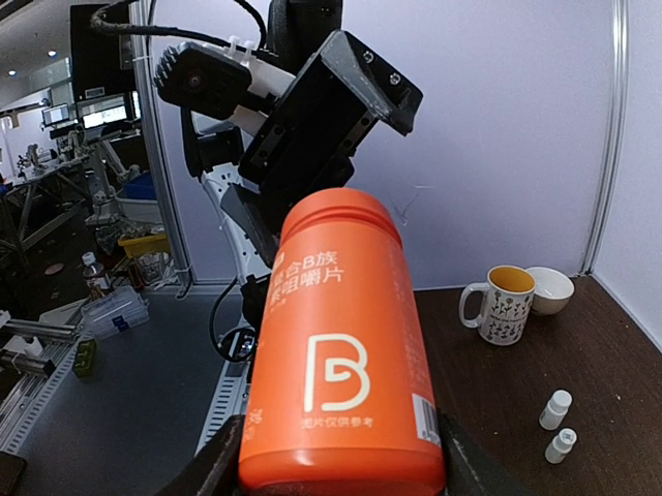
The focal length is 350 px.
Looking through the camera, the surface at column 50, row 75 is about 2.93 m away.
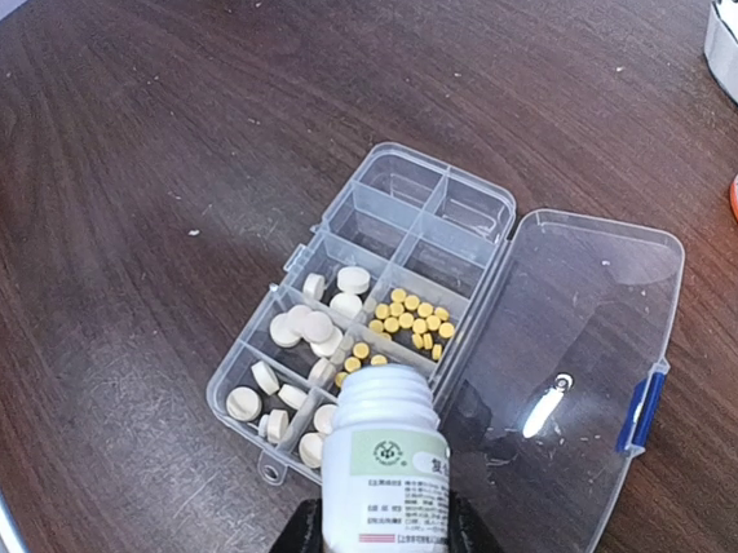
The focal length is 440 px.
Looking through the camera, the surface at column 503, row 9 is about 0.26 m away.
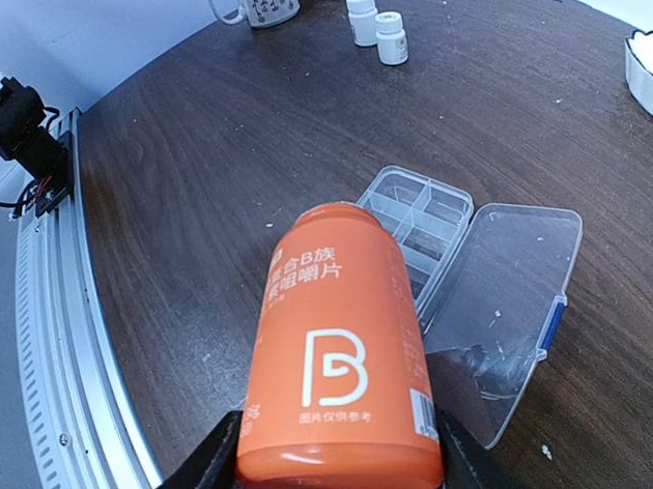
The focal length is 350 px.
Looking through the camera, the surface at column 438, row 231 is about 0.19 m away.
